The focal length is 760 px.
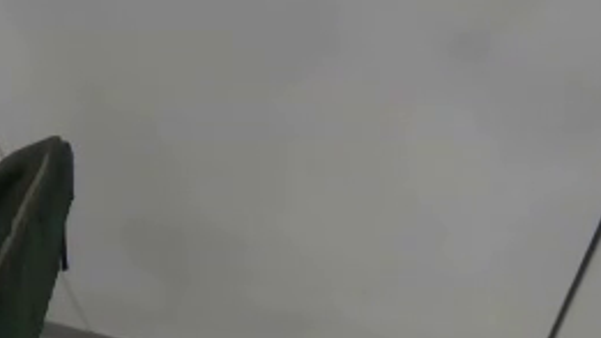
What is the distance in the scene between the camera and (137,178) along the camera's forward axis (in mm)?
500

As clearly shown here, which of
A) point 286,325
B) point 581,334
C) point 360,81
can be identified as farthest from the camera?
point 286,325

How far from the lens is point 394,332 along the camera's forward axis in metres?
0.535

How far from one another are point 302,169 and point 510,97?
0.133 metres

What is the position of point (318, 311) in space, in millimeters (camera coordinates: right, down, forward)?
(14, 104, 545)

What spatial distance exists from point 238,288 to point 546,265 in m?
0.228

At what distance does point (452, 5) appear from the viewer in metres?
0.336

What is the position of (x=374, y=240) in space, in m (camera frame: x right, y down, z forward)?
(0.047, 0.044, 0.469)

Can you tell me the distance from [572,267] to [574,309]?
4.1 cm

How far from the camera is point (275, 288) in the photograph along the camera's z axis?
1.781 feet

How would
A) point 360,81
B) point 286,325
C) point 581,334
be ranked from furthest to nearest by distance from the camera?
point 286,325, point 581,334, point 360,81

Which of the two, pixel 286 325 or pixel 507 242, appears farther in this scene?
pixel 286 325

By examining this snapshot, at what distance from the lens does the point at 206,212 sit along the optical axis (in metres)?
0.503

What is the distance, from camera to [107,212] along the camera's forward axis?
21.31 inches

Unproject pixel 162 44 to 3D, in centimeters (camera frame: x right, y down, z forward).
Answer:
(-7.4, -6.7, 40.6)

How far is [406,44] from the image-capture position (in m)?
0.358

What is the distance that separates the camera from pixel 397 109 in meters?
0.388

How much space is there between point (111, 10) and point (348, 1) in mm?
132

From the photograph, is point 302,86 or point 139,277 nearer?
point 302,86

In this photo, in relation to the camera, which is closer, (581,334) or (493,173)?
(493,173)

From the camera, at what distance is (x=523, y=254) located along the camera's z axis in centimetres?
43.7

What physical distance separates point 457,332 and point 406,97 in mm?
206
